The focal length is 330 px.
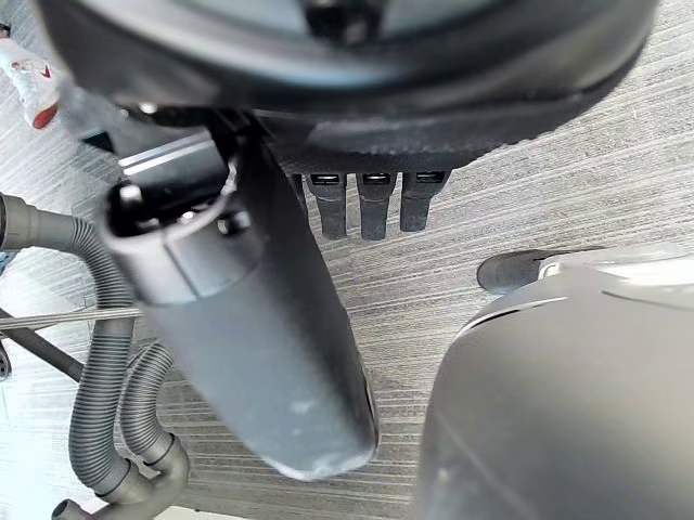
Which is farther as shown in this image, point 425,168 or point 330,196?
point 330,196

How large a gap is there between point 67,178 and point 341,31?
1.386 m

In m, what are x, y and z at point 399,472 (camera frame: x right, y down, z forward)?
(0.094, 0.410, 0.644)

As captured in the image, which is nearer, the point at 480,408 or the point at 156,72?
the point at 156,72

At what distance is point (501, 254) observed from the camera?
55.3cm

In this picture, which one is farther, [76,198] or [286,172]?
[76,198]

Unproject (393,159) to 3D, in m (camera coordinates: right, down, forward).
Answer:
(0.011, -0.028, 0.089)

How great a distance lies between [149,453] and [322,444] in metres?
0.539

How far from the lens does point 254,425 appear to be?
6.3 centimetres

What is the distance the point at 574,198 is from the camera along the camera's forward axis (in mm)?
510

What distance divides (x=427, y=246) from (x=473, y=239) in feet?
0.261

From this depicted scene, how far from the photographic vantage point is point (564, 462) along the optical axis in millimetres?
82

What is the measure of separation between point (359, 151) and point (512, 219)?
21.65 inches

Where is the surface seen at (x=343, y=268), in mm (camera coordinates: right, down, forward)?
(-18, 7, 674)

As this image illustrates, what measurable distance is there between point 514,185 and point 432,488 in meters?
0.541

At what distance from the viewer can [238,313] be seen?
51 mm

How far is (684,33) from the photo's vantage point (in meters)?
0.445

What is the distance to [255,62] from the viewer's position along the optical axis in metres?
0.040

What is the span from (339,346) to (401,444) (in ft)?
2.200

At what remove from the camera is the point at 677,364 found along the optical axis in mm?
99

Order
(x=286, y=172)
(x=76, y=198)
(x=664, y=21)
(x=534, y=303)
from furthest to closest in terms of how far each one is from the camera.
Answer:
(x=76, y=198), (x=664, y=21), (x=534, y=303), (x=286, y=172)

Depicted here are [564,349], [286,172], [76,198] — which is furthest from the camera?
[76,198]

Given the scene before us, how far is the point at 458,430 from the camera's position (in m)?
0.107
